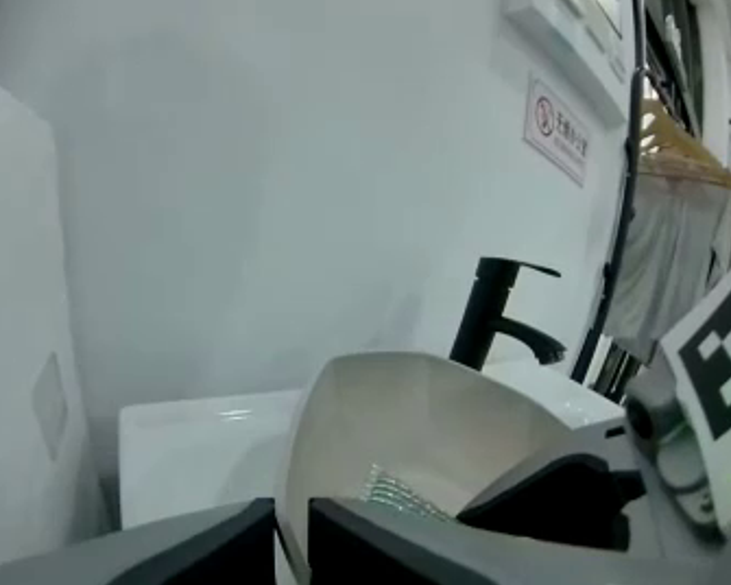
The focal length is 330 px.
Check which of the small sign at (x=561, y=123) and the spot at pixel (x=7, y=324) is farther from the camera. Format: JSON
=> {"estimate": "small sign at (x=561, y=123)"}
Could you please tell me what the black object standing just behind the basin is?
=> It is a faucet with a lever handle on top.
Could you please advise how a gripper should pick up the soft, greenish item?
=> Pinch it gently from above.
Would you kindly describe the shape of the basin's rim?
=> The rim looks like a rounded square with gently curved sides.
